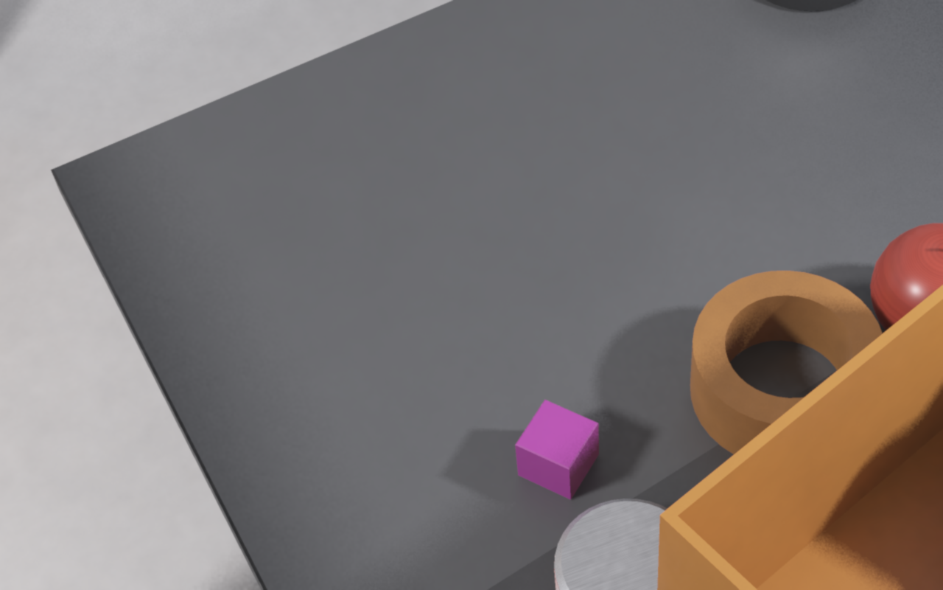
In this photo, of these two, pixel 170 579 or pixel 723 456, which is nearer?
pixel 723 456

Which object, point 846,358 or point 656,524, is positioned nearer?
point 656,524

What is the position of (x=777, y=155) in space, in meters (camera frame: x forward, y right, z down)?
(1.161, 0.214, -0.098)

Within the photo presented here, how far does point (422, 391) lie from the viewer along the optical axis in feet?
3.487

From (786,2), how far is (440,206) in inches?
12.25

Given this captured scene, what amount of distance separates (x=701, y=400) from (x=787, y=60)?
32.4cm

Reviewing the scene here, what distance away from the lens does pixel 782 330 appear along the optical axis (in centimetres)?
105.6

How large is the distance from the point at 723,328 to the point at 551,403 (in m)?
0.115

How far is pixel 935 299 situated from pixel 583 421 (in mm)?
230

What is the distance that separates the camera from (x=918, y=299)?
99.8cm

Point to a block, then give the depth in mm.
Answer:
(557, 449), 987 mm

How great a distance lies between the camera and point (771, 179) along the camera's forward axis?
3.766 ft

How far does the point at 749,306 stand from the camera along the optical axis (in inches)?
40.38

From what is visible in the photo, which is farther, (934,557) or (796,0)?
(796,0)

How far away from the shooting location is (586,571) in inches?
36.88

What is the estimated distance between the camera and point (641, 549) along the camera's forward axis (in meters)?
0.942

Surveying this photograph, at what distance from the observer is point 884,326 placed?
1032mm

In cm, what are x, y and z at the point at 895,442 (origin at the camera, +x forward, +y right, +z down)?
(96.4, 24.6, 8.5)
